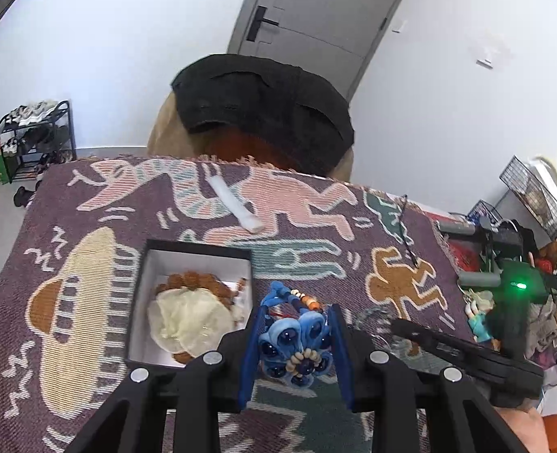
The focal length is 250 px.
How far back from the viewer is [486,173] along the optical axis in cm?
67.6

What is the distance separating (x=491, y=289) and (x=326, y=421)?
418mm

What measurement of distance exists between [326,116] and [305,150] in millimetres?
105

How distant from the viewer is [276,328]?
0.102 meters

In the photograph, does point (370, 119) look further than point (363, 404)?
Yes

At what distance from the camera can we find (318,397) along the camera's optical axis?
201 millimetres

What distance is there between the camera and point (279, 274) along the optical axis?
298 mm

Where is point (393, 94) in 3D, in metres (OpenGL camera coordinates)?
(0.628, 0.759, -1.154)

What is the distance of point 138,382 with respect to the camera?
0.060 metres

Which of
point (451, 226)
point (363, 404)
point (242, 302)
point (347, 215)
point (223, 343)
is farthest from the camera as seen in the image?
point (451, 226)

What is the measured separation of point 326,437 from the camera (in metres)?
0.171

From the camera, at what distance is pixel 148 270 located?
0.686ft

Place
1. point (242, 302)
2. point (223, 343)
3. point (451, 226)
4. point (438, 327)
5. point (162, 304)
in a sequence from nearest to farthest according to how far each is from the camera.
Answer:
point (223, 343)
point (162, 304)
point (242, 302)
point (438, 327)
point (451, 226)

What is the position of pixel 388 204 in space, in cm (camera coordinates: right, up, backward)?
(22.4, 4.8, -47.7)

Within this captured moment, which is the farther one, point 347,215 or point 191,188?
point 347,215

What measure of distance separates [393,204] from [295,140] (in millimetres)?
268

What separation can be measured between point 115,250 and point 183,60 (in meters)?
1.416

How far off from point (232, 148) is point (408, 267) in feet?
1.471

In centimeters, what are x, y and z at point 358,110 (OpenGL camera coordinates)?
(51.4, 78.3, -147.5)

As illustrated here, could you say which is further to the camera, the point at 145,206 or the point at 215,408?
the point at 145,206

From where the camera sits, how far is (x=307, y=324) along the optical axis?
0.346ft

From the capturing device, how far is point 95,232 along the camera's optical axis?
0.256 meters

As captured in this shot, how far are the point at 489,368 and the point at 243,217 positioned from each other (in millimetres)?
325
